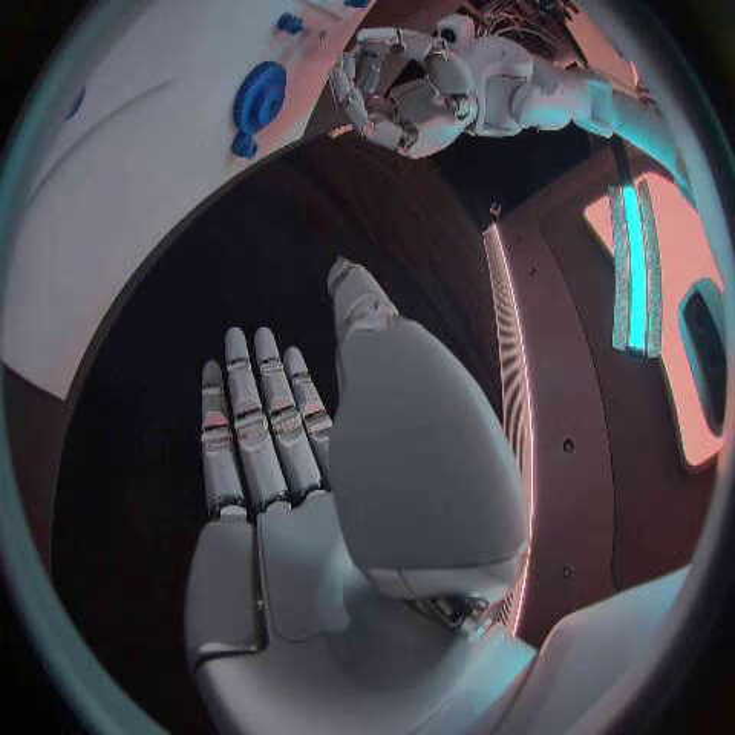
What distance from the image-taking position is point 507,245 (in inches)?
79.22

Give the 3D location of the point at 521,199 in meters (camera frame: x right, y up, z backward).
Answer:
(2.096, 1.777, -1.916)

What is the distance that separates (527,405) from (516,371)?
28.1 cm

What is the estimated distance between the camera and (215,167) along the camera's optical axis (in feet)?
0.421

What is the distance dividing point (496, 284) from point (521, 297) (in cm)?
37.9

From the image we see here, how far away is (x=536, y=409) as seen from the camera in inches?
51.03

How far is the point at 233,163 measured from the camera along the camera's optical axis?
149mm

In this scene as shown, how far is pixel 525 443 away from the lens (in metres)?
1.285

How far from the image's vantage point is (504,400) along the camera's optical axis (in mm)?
1557

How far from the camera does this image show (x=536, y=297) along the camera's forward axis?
1539 mm

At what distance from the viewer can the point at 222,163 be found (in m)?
0.134

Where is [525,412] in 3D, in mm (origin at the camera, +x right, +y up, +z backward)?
(1331, -298, -1370)

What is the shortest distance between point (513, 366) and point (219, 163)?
2100 mm

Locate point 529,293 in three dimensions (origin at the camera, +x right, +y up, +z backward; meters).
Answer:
(1.661, 0.593, -1.630)

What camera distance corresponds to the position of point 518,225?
1.915 meters
